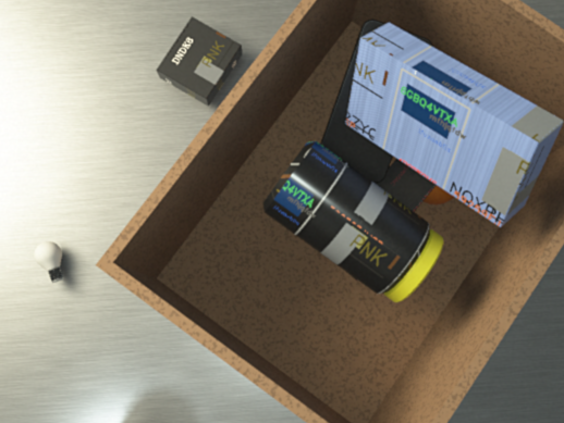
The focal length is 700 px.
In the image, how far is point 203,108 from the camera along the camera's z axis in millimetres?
815

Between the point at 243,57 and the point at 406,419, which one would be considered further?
the point at 243,57

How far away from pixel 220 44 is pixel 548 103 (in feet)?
1.194

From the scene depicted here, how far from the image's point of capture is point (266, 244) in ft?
2.587

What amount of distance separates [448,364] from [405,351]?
0.515 feet

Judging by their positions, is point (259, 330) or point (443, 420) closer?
point (443, 420)

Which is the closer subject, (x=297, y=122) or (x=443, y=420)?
(x=443, y=420)

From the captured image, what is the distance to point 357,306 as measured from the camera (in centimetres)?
77.9

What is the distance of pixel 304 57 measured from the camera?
0.718m

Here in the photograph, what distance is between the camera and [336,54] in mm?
824

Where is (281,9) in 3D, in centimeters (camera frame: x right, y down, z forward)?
(-0.1, -24.4, 83.5)

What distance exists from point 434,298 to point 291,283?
162mm

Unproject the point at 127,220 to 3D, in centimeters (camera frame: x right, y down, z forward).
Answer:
(-17.4, 1.0, 79.3)

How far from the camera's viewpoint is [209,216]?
792 millimetres

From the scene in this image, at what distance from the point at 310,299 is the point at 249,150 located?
180 millimetres

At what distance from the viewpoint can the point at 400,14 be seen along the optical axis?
2.438 ft

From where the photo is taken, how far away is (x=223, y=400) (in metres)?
0.764
